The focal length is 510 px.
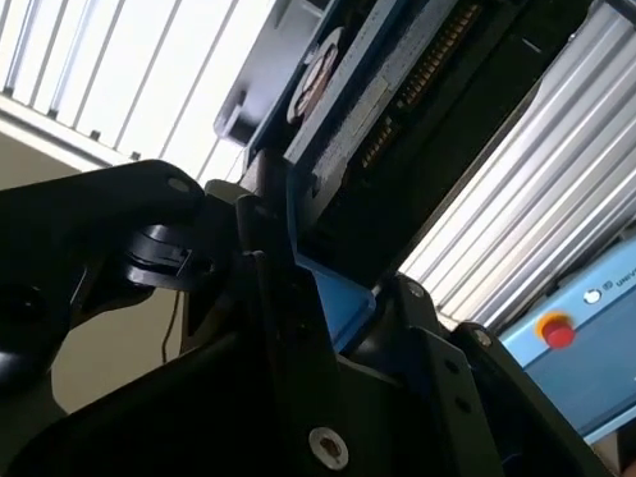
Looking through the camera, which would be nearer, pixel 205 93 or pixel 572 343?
pixel 205 93

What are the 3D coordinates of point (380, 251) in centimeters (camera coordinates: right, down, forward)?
(1.6, 0.3, 12.9)

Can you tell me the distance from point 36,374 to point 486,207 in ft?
1.592

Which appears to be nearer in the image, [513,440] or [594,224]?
[513,440]

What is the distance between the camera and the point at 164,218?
10.1cm

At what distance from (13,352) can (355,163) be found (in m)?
0.084

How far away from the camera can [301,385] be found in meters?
0.075

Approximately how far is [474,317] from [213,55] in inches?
15.35

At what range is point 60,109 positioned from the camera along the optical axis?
1.436 ft

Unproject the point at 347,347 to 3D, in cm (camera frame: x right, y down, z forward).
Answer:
(0.7, 2.7, 12.6)

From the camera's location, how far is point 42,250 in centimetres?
7.7

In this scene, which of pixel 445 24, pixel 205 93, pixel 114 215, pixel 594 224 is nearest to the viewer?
pixel 114 215

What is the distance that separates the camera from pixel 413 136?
11.9cm

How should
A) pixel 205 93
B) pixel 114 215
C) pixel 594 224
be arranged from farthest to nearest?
pixel 594 224
pixel 205 93
pixel 114 215

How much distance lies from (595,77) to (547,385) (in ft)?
1.100

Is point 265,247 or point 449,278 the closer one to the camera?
point 265,247

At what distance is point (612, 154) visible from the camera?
1.561 ft

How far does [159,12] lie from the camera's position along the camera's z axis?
0.399m

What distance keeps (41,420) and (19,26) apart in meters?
0.445

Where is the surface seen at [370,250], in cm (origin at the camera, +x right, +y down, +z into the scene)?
(1.3, 0.3, 12.9)

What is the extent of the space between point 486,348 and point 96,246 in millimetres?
86

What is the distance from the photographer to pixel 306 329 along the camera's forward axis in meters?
0.087

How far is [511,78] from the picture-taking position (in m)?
0.113
